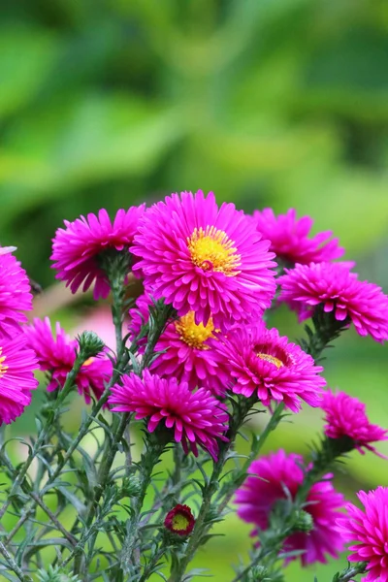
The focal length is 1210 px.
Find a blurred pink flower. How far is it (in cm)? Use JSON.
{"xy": [275, 490], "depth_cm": 38.3}
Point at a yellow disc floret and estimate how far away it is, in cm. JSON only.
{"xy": [213, 250], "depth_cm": 31.6}
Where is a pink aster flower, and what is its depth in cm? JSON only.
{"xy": [205, 259], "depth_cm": 31.1}
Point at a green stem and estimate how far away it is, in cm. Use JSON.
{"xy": [139, 502], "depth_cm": 30.7}
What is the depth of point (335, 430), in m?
0.351
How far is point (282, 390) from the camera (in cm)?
29.5
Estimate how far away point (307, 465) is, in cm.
37.4
